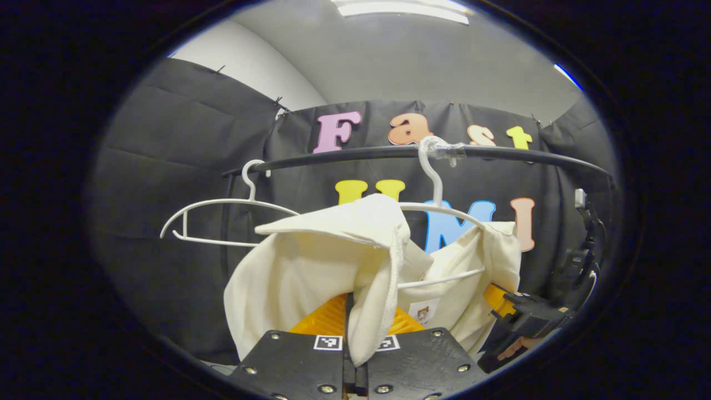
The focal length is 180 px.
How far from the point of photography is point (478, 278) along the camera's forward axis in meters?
0.187

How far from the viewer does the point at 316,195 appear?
87.2 centimetres

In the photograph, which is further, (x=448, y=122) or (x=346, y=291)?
(x=448, y=122)

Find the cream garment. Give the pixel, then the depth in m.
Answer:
(311, 266), 0.133 m

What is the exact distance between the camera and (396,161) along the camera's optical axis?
82.8 centimetres

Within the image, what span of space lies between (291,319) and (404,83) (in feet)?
9.375

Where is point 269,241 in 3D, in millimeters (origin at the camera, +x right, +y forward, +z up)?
(-68, 130, -36)

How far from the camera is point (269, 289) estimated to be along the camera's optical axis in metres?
0.116

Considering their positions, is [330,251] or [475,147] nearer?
[330,251]

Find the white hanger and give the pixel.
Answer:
(439, 208)

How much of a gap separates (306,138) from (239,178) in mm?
485

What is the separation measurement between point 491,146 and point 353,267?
242 mm

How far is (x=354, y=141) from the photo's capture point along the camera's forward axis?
91.4 centimetres

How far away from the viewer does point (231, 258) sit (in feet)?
2.497

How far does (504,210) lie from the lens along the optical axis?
2.205 feet

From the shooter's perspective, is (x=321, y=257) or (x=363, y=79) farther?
(x=363, y=79)

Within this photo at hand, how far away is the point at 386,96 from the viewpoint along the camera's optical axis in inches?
91.06

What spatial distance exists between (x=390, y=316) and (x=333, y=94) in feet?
10.190

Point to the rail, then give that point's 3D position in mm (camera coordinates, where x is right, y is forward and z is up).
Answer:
(389, 153), at (49, 234, 78)

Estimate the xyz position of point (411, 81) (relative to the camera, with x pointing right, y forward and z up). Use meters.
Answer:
(0.809, 1.846, 1.943)
